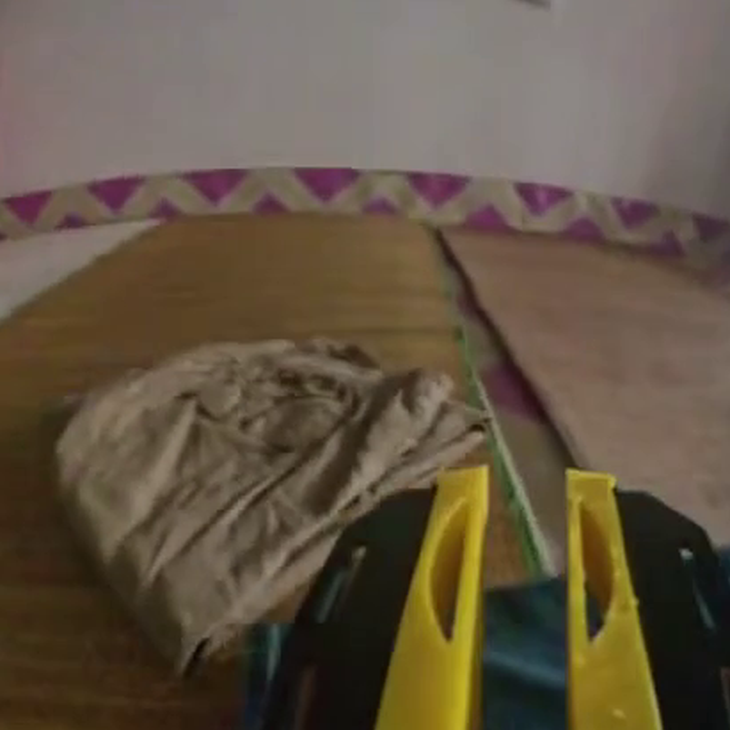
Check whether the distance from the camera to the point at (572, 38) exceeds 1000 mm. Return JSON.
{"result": true}
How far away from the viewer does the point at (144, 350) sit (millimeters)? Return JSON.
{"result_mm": 960}
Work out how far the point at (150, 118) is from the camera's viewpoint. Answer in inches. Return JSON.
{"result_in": 79.2}
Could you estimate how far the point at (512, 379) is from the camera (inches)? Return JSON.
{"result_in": 34.7}
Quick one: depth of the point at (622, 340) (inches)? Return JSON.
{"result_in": 41.9}
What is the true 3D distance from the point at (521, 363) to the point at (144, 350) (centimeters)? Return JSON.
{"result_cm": 72.0}
